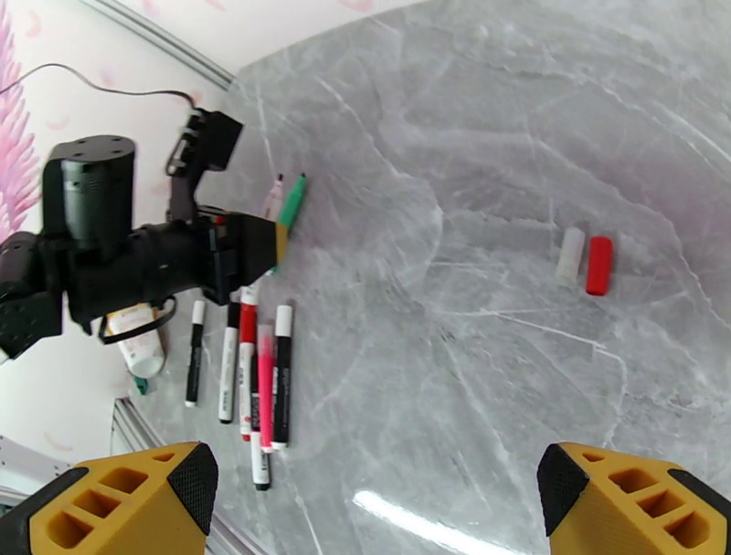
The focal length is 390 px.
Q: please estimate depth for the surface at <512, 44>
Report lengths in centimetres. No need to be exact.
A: Roughly 32 cm from the viewpoint.
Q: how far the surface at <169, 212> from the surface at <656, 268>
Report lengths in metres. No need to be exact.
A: ~0.37 m
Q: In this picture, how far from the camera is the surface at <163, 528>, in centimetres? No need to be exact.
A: 6 cm or so.
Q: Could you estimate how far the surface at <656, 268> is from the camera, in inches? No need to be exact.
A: Its depth is about 8 in.
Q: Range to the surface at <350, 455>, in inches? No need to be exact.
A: Somewhere near 12 in.
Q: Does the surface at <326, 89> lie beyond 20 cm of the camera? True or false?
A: true
